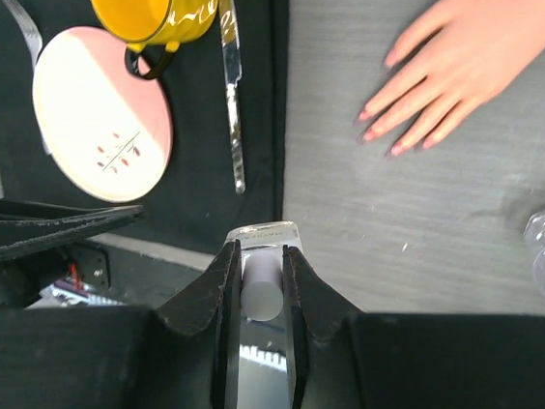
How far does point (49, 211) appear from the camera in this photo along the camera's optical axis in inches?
7.79

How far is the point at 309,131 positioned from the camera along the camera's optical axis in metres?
0.390

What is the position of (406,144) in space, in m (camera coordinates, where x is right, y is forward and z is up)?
(0.123, 0.349, 0.055)

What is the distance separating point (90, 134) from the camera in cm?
48.2

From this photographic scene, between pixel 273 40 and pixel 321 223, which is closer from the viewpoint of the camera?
pixel 273 40

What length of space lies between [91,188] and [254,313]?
1.473 ft

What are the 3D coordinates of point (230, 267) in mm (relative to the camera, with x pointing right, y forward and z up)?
(-13, 113, -19)

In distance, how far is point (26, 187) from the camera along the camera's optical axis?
0.573 m

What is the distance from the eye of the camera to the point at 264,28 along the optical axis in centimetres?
36.0

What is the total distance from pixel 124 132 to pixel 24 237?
1.054 feet

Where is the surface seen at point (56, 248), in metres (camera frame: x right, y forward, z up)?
(-0.334, 0.581, -0.069)

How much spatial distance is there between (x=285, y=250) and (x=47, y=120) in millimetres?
492

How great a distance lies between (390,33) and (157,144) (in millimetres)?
279

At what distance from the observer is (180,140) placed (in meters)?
0.439

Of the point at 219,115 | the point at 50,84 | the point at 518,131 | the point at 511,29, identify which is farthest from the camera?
the point at 50,84

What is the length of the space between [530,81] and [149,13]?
0.355m

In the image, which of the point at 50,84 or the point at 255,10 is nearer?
the point at 255,10

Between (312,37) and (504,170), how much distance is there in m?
0.215

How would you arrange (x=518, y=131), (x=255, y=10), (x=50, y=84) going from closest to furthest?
(x=518, y=131), (x=255, y=10), (x=50, y=84)

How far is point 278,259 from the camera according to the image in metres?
0.149

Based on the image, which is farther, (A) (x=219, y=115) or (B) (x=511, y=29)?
(A) (x=219, y=115)

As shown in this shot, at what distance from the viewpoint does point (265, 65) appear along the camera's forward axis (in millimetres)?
373

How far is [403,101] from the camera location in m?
0.326
